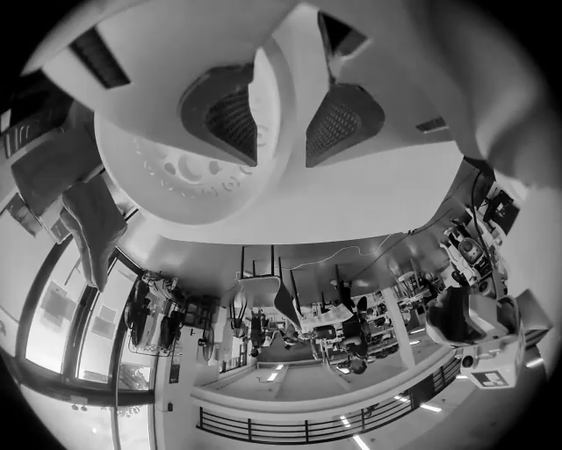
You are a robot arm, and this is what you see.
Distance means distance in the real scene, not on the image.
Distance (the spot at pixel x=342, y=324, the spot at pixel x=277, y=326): 3.7 metres
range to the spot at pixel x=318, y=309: 3.3 metres
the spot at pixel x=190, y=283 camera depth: 2.2 metres
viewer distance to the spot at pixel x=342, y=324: 1.8 metres
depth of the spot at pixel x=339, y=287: 1.8 metres
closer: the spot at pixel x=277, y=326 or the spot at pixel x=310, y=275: the spot at pixel x=310, y=275
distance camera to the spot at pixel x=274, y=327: 4.5 metres
